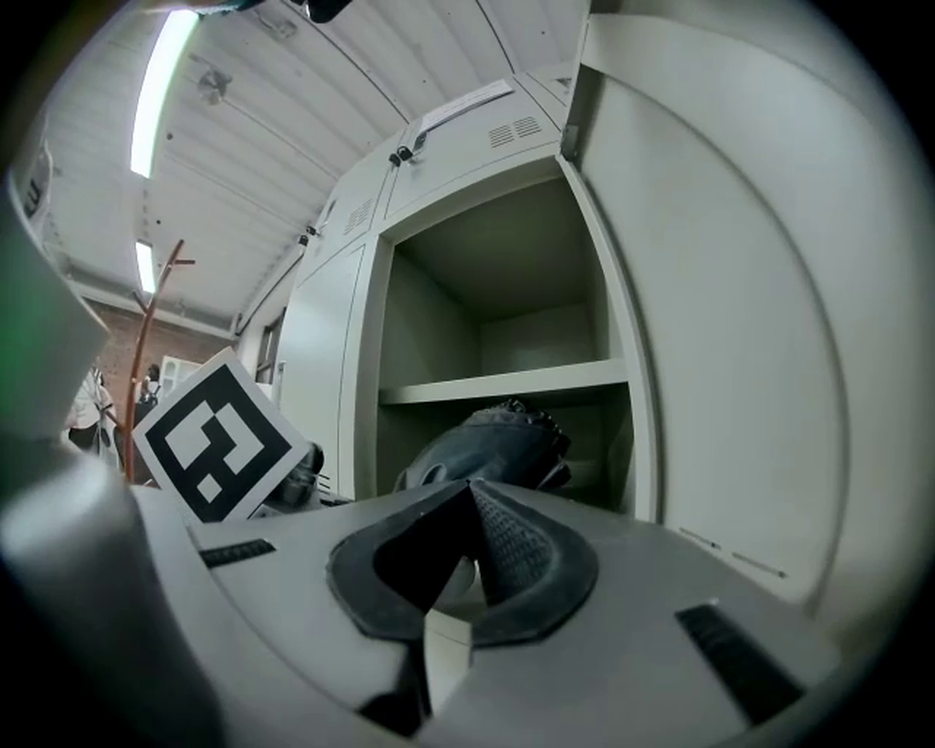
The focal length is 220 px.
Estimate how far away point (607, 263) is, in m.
0.128
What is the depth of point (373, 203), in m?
0.314
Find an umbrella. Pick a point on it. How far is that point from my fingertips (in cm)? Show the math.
Where the fingertips would meet: at (455, 475), depth ≈ 10.7 cm
Umbrella: at (490, 434), depth ≈ 16.5 cm
Forward = object depth - fingertip depth = 16.5 - 10.7 = 5.8 cm
Right of the fingertips ≈ 2.3 cm
Down from the fingertips ≈ -0.4 cm
Total distance = √(forward² + right² + down²) = √(5.8² + 2.3² + (-0.4)²) = 6.3 cm
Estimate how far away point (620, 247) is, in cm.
13.2
